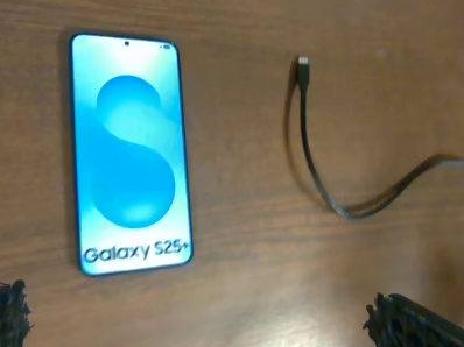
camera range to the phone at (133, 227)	25 centimeters.
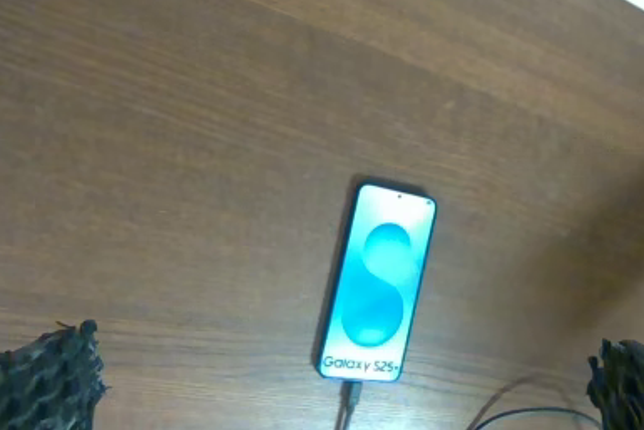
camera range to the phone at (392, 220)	45 centimeters.
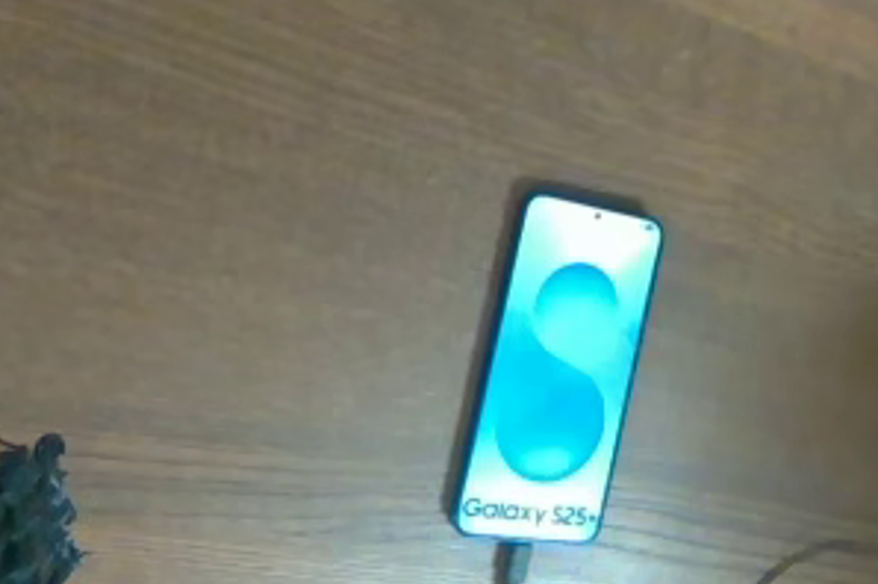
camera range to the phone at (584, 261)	45 centimeters.
